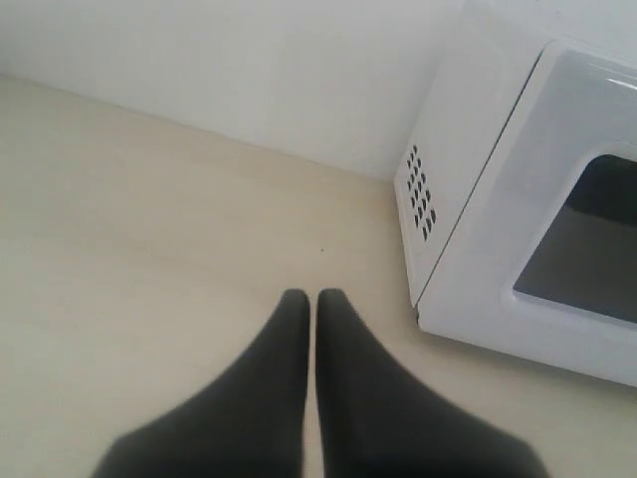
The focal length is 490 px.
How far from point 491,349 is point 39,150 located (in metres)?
0.49

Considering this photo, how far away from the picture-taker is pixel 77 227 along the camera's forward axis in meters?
0.43

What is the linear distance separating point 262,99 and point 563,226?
400mm

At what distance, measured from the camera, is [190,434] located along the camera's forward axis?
0.06 m

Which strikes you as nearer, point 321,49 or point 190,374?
point 190,374

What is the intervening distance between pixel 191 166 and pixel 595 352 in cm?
44.8

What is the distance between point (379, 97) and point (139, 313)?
0.39 metres

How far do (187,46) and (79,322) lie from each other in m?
0.38

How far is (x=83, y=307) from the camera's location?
36.0 cm

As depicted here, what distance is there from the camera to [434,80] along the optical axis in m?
0.58

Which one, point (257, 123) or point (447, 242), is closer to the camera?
point (447, 242)

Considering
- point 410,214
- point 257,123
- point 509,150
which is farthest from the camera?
point 257,123

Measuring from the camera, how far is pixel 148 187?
0.52 m

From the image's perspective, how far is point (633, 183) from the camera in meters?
0.33

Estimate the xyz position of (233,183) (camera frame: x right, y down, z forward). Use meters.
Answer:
(-0.097, -0.039, 0.570)

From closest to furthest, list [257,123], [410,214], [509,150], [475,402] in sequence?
[509,150], [475,402], [410,214], [257,123]

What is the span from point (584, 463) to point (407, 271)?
0.675 ft

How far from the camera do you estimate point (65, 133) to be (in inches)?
22.38

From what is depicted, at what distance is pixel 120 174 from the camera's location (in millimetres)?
526

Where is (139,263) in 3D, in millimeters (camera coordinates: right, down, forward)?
(-149, 39, 415)

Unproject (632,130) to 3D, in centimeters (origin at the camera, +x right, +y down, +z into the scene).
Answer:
(19.5, -5.3, 30.6)

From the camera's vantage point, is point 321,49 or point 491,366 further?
point 321,49

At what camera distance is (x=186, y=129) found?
661 mm
